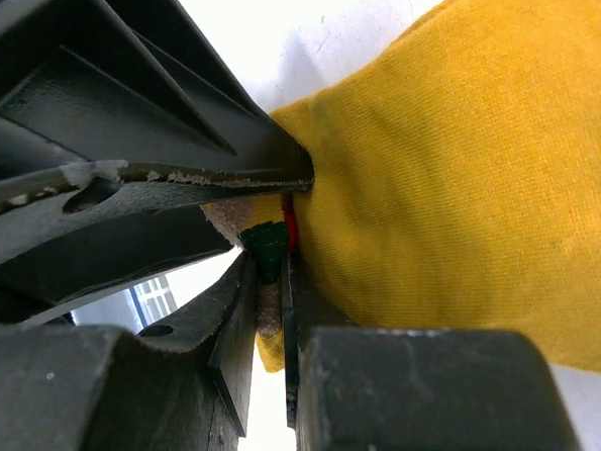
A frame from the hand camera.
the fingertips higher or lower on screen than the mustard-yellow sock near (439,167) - Lower
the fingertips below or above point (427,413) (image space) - Above
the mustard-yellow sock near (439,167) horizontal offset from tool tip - Right 1.6 inches
